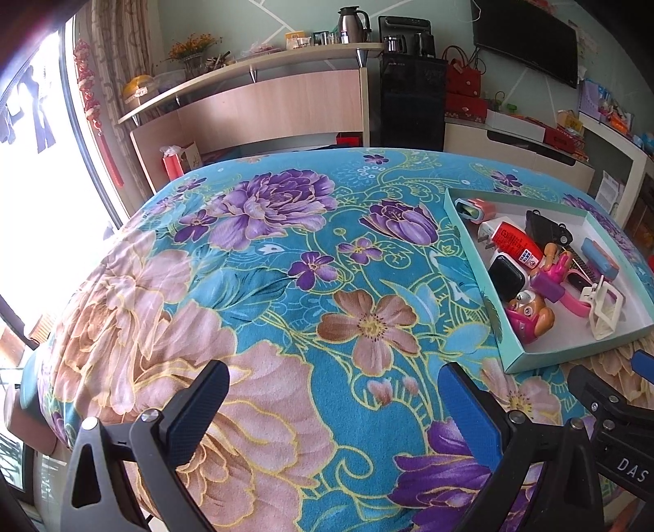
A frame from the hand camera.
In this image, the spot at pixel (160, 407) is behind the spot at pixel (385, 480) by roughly 3.7 centimeters.
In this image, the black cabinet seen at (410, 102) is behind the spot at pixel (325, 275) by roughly 73.2 centimeters.
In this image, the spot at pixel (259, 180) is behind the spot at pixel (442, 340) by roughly 21.4 centimeters.
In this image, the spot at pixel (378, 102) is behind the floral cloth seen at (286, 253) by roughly 93.8 centimeters.
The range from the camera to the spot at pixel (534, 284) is 14.0 centimeters.
